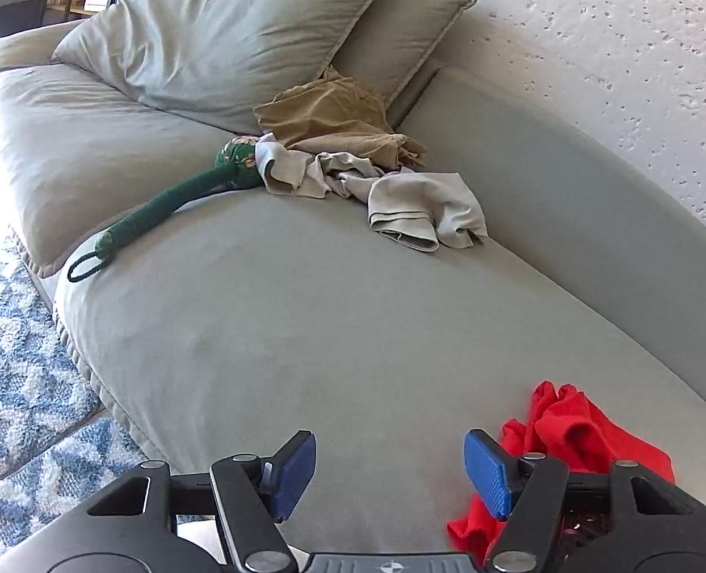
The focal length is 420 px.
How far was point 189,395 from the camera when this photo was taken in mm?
264

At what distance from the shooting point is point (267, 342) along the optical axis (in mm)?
307

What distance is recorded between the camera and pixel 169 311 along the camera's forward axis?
306mm

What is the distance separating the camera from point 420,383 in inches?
13.38

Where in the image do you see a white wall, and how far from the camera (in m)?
[673,53], 0.548 m

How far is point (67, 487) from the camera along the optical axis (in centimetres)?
45.3

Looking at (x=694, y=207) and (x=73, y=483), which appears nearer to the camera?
(x=73, y=483)

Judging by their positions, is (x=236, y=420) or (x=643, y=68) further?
(x=643, y=68)

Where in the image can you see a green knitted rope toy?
(162, 212)

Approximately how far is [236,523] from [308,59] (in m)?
0.76

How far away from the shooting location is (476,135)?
29.01 inches

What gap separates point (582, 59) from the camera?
673 millimetres

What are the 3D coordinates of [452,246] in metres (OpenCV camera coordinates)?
(0.140, -0.059, 0.590)

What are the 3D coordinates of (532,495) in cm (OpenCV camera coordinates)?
(3.7, 4.3, 7.3)

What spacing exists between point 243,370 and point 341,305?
0.13 m

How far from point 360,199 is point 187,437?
427 millimetres

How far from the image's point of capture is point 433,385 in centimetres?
34.5

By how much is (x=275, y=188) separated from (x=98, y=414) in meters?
0.45

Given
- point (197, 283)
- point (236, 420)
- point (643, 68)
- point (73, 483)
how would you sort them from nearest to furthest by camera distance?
point (236, 420) → point (197, 283) → point (73, 483) → point (643, 68)
